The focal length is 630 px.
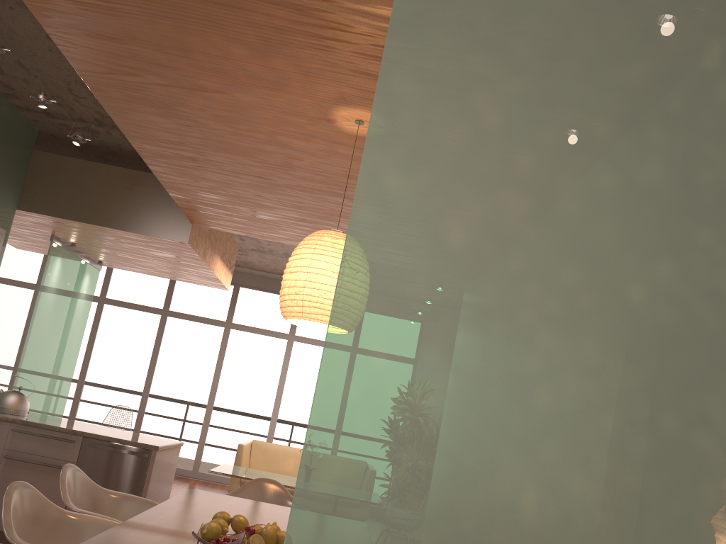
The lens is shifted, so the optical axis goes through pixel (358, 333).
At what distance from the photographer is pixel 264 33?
2.48m

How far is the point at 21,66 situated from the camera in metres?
4.53

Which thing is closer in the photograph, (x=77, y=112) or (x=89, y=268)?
(x=77, y=112)

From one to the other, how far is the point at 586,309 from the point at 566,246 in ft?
0.07

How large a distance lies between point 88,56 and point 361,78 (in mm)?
1321

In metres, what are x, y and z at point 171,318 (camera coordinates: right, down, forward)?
(-2.97, -0.23, 9.93)

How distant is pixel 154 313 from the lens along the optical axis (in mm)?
9922

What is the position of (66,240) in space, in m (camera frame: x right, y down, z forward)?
(-3.06, -0.97, 6.56)

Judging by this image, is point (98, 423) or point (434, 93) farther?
point (98, 423)

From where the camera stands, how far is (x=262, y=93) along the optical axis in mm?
2959

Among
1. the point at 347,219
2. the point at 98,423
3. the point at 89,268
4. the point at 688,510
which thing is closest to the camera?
the point at 688,510

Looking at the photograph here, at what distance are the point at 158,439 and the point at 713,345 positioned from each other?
17.7 feet

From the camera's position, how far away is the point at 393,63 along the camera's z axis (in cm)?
20

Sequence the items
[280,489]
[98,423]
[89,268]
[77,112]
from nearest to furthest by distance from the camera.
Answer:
[280,489] → [77,112] → [89,268] → [98,423]

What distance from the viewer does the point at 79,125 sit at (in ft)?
17.8

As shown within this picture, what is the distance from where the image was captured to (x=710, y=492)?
0.18 metres

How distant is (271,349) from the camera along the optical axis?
992 cm

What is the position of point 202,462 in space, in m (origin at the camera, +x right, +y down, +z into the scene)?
(-2.41, 2.01, 9.65)

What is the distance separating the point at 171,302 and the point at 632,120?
33.6 feet

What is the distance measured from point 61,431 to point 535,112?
5054 mm

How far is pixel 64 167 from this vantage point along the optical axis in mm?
5655

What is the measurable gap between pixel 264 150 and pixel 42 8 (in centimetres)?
131
